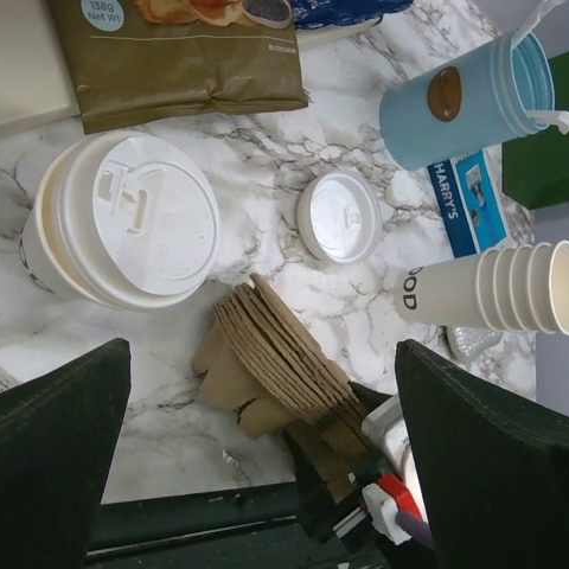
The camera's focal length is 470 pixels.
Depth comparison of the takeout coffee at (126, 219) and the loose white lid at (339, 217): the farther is the loose white lid.
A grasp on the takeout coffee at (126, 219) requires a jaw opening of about 0.091 m.
